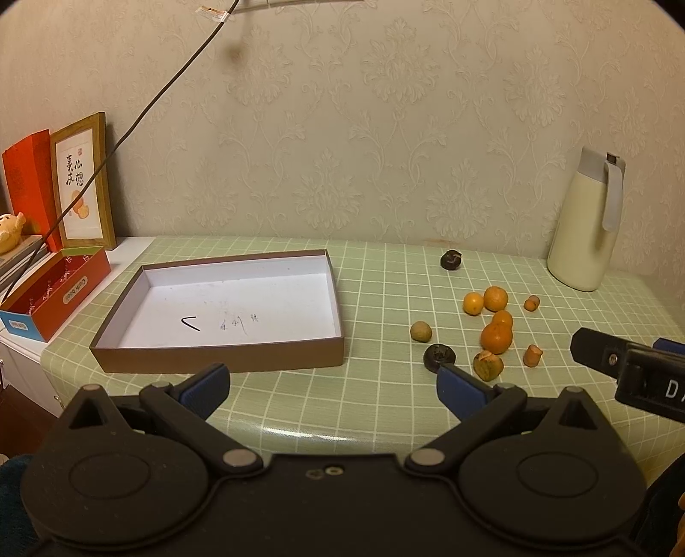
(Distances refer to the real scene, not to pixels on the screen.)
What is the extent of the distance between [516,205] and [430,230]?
19.7 centimetres

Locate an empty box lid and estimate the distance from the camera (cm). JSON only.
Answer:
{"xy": [222, 308], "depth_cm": 45.4}

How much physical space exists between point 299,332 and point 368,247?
0.870 feet

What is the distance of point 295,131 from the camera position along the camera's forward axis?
0.55 metres

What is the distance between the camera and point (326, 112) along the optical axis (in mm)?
524

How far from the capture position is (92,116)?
19.55 inches

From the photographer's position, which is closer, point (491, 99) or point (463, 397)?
point (463, 397)

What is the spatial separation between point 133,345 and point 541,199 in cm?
78.0

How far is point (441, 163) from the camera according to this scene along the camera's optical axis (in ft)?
1.80

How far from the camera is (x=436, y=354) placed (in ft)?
1.16

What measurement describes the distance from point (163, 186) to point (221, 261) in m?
0.32

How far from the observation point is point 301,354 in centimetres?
35.0

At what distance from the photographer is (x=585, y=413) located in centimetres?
6.9

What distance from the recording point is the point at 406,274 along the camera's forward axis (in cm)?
53.7

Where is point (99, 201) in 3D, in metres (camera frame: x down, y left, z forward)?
(-0.217, 0.574, 0.591)

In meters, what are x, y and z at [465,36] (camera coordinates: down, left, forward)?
(-0.457, -0.229, 0.400)

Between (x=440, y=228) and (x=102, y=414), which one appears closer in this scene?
(x=102, y=414)

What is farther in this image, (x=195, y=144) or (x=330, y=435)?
(x=195, y=144)
